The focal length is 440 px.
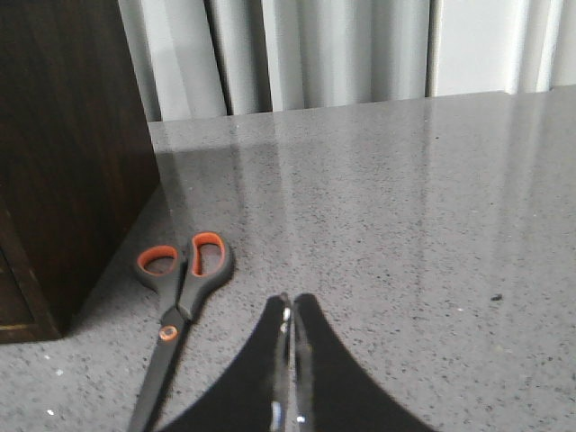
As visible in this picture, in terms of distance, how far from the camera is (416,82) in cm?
71.3

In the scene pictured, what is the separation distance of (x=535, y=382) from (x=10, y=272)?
0.982ft

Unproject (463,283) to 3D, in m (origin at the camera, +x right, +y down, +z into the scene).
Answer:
(0.119, 0.053, 0.308)

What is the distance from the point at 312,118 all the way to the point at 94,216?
1.342 feet

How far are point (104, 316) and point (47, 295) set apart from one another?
4.4 centimetres

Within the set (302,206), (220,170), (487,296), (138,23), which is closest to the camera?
(487,296)

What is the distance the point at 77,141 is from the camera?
331 millimetres

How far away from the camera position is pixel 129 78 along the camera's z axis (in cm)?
43.8

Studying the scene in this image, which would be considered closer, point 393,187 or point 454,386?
point 454,386

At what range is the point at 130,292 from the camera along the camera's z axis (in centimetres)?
33.2

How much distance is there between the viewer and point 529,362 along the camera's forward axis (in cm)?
24.4

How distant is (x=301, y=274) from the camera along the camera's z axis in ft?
1.090

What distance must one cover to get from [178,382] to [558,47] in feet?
2.350

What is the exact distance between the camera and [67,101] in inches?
12.56

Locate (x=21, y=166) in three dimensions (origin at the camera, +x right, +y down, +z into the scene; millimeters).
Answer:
(-159, -24, 261)

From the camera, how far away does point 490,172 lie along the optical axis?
459 mm

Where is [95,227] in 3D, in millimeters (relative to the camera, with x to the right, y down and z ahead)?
(-156, 16, 353)

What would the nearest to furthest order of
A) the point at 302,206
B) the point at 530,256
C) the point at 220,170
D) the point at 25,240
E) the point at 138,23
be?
the point at 25,240 → the point at 530,256 → the point at 302,206 → the point at 220,170 → the point at 138,23

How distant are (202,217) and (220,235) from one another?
0.203 feet

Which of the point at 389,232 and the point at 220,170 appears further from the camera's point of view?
the point at 220,170

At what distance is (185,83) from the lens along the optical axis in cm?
70.9

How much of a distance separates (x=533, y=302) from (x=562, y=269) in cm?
4.7

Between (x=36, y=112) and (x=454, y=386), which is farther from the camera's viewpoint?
(x=36, y=112)
